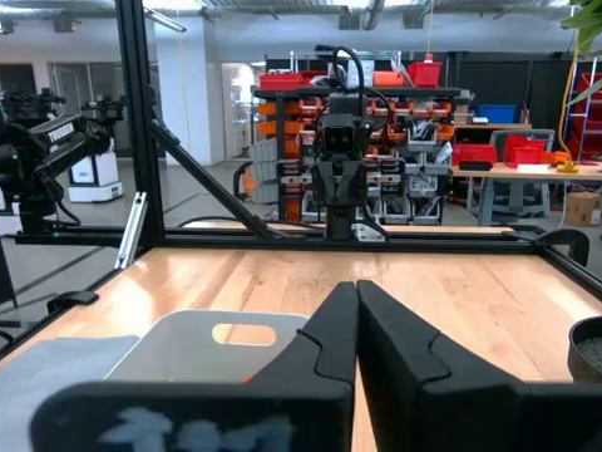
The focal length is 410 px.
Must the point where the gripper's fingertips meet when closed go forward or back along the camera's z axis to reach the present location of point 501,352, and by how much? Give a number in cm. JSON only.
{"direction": "forward", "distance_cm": 31.5}

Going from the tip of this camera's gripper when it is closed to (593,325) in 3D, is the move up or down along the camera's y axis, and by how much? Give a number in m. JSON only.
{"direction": "down", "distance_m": 0.056}

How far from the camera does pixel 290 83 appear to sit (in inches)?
94.45

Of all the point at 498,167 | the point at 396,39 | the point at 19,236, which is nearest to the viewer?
the point at 19,236

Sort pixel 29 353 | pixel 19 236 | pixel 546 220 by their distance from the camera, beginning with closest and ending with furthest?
pixel 29 353 → pixel 19 236 → pixel 546 220

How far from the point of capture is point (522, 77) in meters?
3.473

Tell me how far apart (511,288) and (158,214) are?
23.88 inches

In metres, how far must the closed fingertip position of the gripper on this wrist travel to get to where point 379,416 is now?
0.034

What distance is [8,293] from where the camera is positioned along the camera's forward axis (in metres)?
2.133

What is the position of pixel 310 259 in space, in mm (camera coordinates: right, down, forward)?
(17, 58, 703)

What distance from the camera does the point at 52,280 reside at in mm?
2536

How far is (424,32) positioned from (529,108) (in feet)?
4.575

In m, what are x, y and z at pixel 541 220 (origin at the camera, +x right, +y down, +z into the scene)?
(1.732, -0.040, 2.859)

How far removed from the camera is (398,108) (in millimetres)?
2069

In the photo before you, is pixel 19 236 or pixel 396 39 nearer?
pixel 19 236

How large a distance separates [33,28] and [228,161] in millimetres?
2393

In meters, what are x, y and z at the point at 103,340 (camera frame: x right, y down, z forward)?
(-0.207, 0.121, 0.431)

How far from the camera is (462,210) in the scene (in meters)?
3.369

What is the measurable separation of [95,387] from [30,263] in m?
3.262

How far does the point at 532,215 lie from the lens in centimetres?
282.6

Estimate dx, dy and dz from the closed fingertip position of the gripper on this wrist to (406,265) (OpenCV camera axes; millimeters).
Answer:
(163, 47, 563)

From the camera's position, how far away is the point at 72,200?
3847mm

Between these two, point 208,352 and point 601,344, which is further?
point 208,352

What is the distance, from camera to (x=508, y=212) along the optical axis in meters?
2.738

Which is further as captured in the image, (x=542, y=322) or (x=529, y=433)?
(x=542, y=322)

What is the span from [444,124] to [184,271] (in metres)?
1.805

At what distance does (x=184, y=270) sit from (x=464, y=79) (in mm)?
3584
